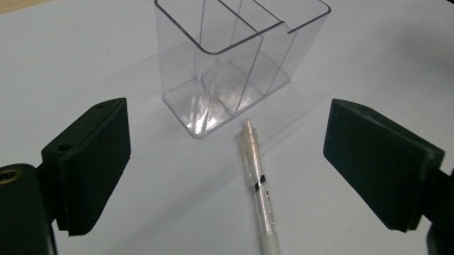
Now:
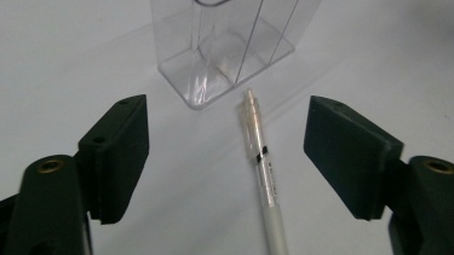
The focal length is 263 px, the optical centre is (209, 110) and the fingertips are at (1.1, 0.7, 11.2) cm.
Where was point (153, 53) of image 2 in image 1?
[158, 84]
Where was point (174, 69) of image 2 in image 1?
[178, 99]
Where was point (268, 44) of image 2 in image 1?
[266, 76]
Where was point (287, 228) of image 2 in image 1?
out of view
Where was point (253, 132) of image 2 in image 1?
[252, 161]
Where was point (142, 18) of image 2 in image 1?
[148, 49]
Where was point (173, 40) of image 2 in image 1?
[177, 72]
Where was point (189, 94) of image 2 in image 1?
[191, 124]
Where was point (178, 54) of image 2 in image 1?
[181, 85]
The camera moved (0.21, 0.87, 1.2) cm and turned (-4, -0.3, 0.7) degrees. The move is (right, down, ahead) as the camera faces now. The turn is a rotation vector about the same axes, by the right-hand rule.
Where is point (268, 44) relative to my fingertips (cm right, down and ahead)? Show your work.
In image 1: (266, 76)
Lens distortion: small, but the shift is too small to rely on once the turn is undone
Depth by eye ≈ 20.7 cm
Right of the camera = (x - centre x) * depth / focal length = (268 - 209) * 20.7 / 263 = 4.6 cm
Down from the camera = (y - centre y) * depth / focal length = (44 - 110) * 20.7 / 263 = -5.2 cm
Offset = (right, down, depth) - fingertips = (4.6, -5.2, 20.7) - (1.1, 0.7, 11.2) = (3.5, -5.9, 9.5) cm
Between the fingers? no
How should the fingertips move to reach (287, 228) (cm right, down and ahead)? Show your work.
In image 1: out of view, so can't triangulate
Depth by eye ≈ 17.6 cm
Right of the camera = (x - centre x) * depth / focal length = (287 - 209) * 17.6 / 263 = 5.2 cm
Down from the camera = (y - centre y) * depth / focal length = (228 - 110) * 17.6 / 263 = 7.9 cm
Offset = (right, down, depth) - fingertips = (5.2, 7.9, 17.6) - (1.1, 0.7, 11.2) = (4.1, 7.2, 6.4) cm
Between the fingers? no
